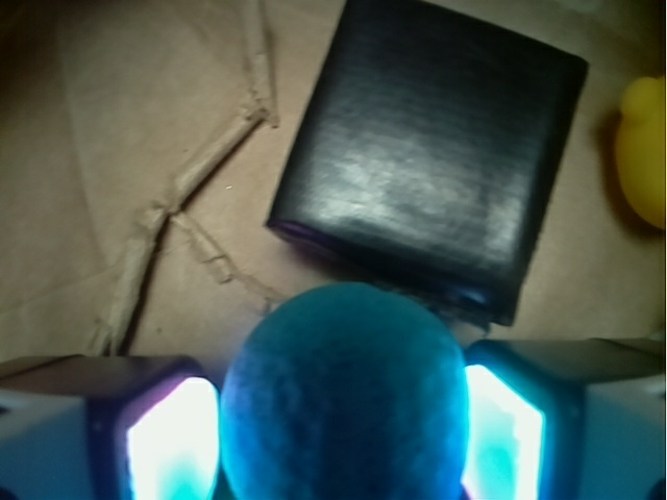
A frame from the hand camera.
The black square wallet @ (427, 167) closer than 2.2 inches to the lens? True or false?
false

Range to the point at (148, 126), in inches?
3.9 inches

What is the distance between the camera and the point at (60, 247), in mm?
96 millimetres

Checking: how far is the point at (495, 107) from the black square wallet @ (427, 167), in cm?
2.0 centimetres

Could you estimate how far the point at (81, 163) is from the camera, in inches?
3.9 inches

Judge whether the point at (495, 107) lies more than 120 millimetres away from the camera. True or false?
false

